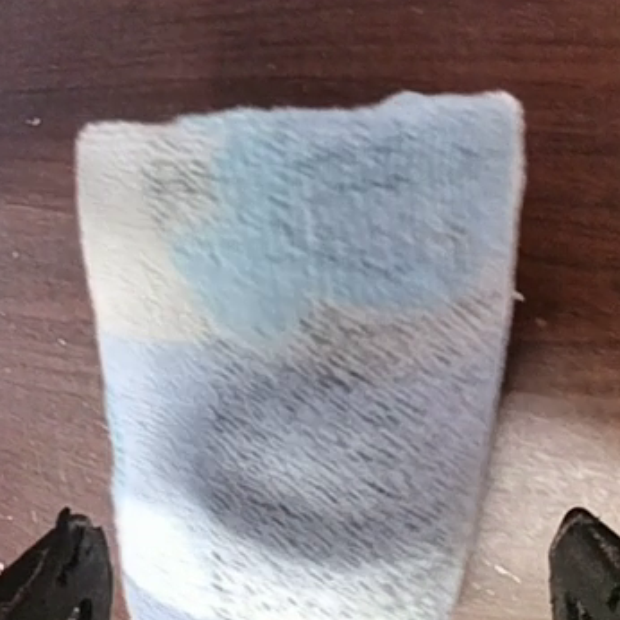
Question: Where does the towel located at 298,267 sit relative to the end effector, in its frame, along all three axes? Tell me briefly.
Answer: Looks like 0.5 centimetres left, 4.3 centimetres up and 2.2 centimetres forward.

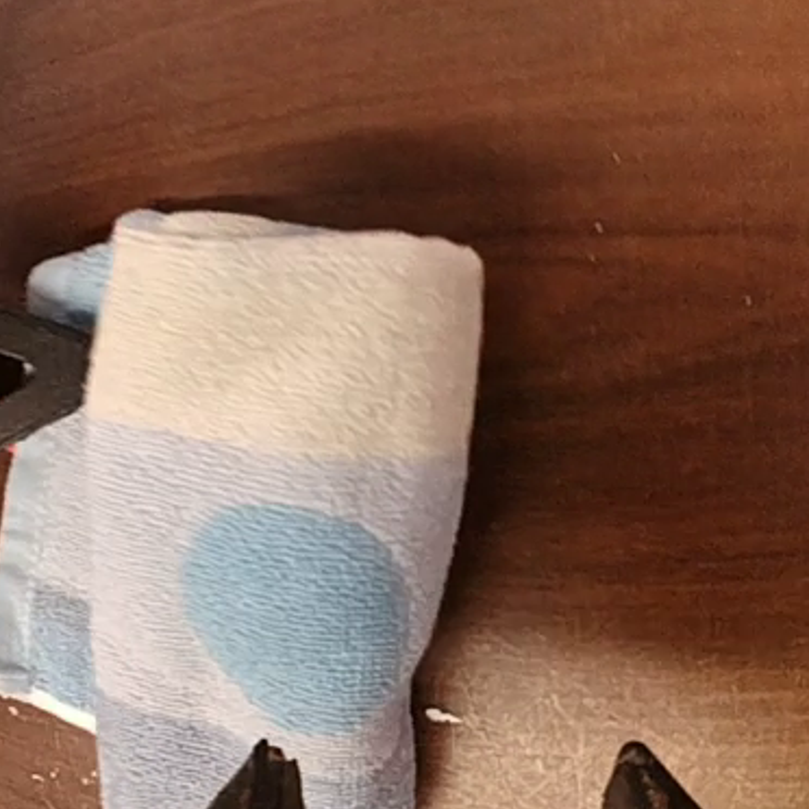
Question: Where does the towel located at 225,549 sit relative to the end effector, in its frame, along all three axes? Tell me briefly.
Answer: Looks like 4.1 centimetres left, 0.8 centimetres up and 4.4 centimetres forward.

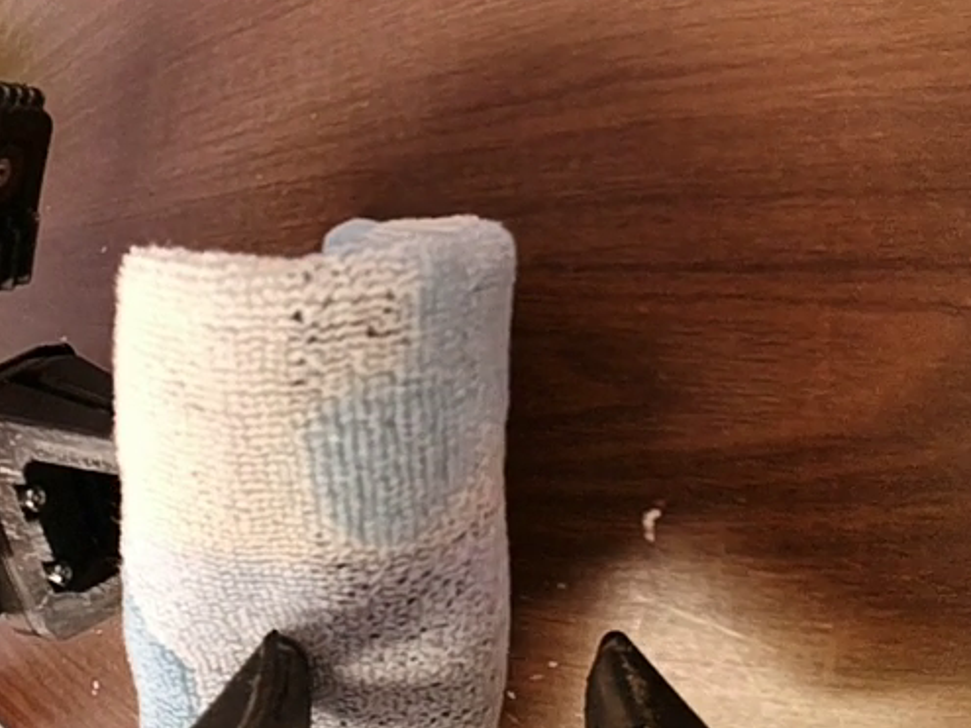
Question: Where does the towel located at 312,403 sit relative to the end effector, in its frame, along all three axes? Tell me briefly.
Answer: Looks like 1.7 centimetres left, 4.4 centimetres up and 0.8 centimetres forward.

